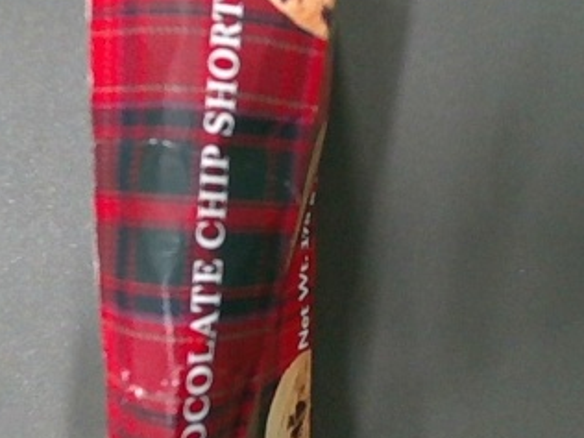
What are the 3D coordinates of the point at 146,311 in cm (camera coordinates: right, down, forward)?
(-2.0, 1.3, 9.9)

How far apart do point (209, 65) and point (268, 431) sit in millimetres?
64

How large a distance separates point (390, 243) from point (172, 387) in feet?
0.365

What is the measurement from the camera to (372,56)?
0.638ft

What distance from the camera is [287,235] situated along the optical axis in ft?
0.357

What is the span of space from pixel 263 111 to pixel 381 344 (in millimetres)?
119

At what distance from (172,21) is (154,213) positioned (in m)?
0.026

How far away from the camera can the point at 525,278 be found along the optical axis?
20.4cm

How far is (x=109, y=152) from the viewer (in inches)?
3.93

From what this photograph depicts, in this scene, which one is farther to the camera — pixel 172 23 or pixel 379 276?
pixel 379 276

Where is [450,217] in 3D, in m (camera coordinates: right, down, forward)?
(0.044, 0.000, 0.200)

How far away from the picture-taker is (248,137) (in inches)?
3.89

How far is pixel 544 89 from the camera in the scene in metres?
0.199

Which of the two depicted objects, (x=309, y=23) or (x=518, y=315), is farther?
(x=518, y=315)

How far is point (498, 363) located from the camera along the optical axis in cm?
20.6

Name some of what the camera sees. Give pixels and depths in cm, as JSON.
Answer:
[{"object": "red cookie box", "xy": [219, 250], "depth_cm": 9.9}]

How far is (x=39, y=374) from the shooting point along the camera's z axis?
0.639 feet

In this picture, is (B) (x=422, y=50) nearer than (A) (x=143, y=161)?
No
